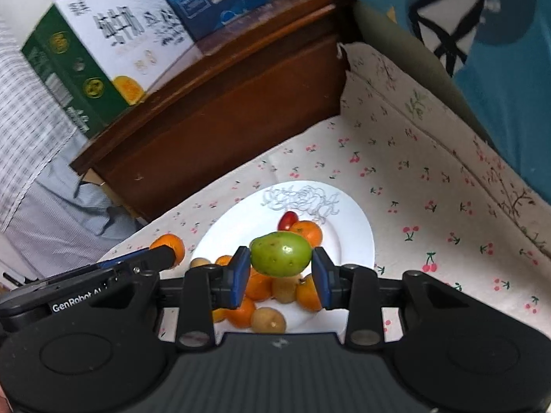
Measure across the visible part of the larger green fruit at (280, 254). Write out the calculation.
Physical size ≈ 2.3 cm
Opposite edges: (280, 231), (280, 276)
Size in pixels = 276 - 231 = 45 px
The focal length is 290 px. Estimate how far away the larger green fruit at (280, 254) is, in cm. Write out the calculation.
Distance from the camera = focal length × physical size / size in pixels = 290 × 2.3 / 45 = 14.8 cm
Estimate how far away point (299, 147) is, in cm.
38.2
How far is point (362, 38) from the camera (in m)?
0.325
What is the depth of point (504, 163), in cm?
13.3
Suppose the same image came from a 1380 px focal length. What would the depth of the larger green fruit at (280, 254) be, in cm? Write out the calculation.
Distance from the camera = focal length × physical size / size in pixels = 1380 × 2.3 / 45 = 70.5 cm
